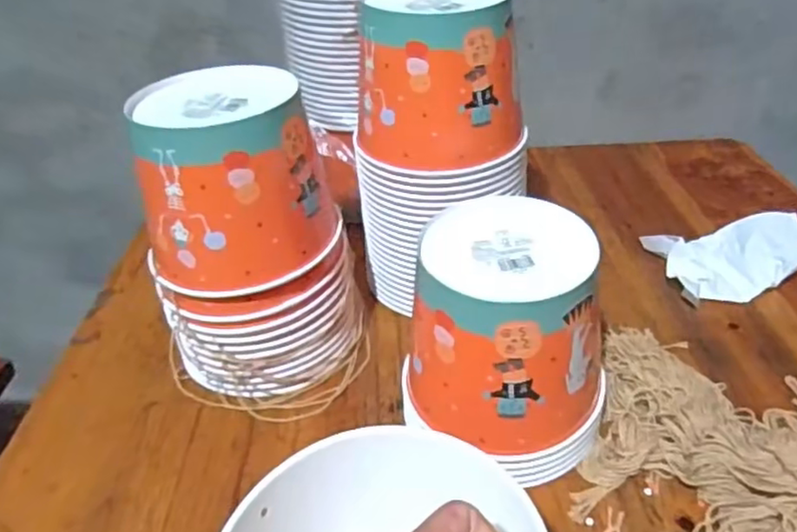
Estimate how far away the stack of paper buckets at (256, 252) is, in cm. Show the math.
Edges: (201, 69), (283, 396)
True size ≈ 29.3 cm
Size in the image = √((283 − 201)² + (396 − 69)²) = 337 px
Focal length ≈ 630 px
Distance = focal length × true size / size in the image = 630 × 29.3 / 337 = 54.8 cm
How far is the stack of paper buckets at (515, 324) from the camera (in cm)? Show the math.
Edges: (524, 195), (524, 487)
True size ≈ 22.9 cm
Size in the image = 487 − 195 = 292 px
Distance = focal length × true size / size in the image = 630 × 22.9 / 292 = 49.4 cm
